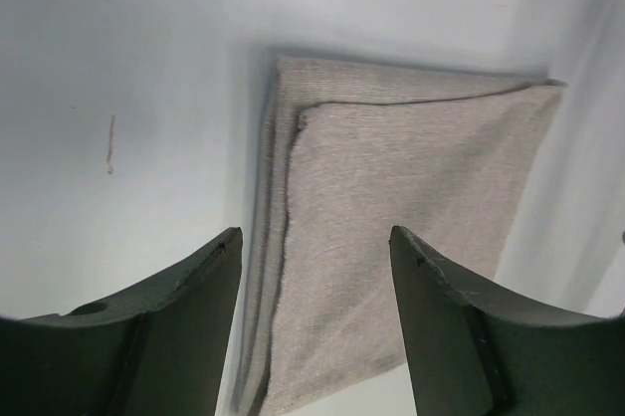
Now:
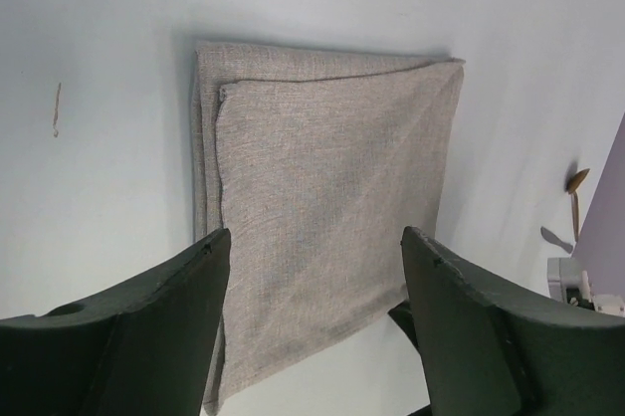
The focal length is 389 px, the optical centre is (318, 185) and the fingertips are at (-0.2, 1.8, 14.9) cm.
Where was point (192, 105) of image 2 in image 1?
[265, 126]
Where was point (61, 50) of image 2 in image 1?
[116, 79]
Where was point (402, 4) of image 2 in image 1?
[502, 14]
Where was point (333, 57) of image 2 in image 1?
[425, 77]
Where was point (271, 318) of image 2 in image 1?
[317, 351]
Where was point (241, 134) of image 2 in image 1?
[314, 162]
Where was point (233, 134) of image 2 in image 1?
[306, 163]
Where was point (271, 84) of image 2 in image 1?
[353, 107]
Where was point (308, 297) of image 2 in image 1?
[356, 327]
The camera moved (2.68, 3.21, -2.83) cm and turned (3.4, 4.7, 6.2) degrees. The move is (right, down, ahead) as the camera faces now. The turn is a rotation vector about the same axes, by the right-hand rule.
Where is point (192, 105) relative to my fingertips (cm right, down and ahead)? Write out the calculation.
In image 1: (265, 126)
Lens distortion: small
Corrected for the turn = (265, 126) rotated by (-3.4, -4.7, -6.2) degrees = (228, 157)
Parallax in y = 157 - 105 = 52 px
Pixels from centre = 157 - 185 = -28 px
Depth = (focal length * move down - pixels from centre * move ahead) / parallax = (389 * 3.21 - (-28) * (-2.83)) / 52 = (1248.69 - 79.24) / 52 = 1169.45 / 52 = 22.5 cm
Right of the camera = (x - centre x) * depth / focal length = (192 - 318) * 22.5 / 389 = -7.3 cm
Down from the camera = (y - centre y) * depth / focal length = (105 - 185) * 22.5 / 389 = -4.6 cm
Offset = (right, down, depth) - fingertips = (-7.3, -4.6, 22.5) - (-0.2, 1.8, 14.9) = (-7.1, -6.4, 7.6) cm
Is that point where the fingertips would close? no
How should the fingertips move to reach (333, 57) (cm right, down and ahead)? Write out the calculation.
In image 1: (425, 77)
Lens distortion: small
Corrected for the turn = (425, 77) rotated by (-3.4, -4.7, -6.2) degrees = (380, 94)
Parallax in x = 380 - 333 = 47 px
Pixels from centre = 380 - 318 = 62 px
Depth = (focal length * move right - pixels from centre * move ahead) / parallax = (389 * 2.68 - 62 * (-2.83)) / 47 = (1042.52 - (-175.46)) / 47 = 1217.98 / 47 = 25.9 cm
Right of the camera = (x - centre x) * depth / focal length = (333 - 318) * 25.9 / 389 = 1.0 cm
Down from the camera = (y - centre y) * depth / focal length = (57 - 185) * 25.9 / 389 = -8.5 cm
Offset = (right, down, depth) - fingertips = (1.0, -8.5, 25.9) - (-0.2, 1.8, 14.9) = (1.2, -10.3, 11.0) cm
Is that point where the fingertips would close? no
